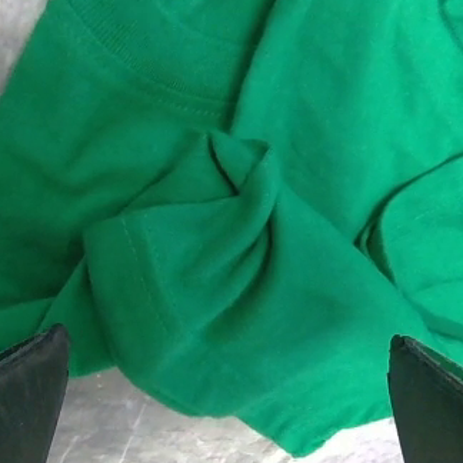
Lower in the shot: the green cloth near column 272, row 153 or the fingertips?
The fingertips are lower in the shot.
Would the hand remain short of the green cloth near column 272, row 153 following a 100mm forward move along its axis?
nope
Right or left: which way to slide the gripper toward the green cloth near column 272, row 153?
The green cloth near column 272, row 153? right.
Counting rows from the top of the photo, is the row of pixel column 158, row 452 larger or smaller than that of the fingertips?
The row number is larger for pixel column 158, row 452.
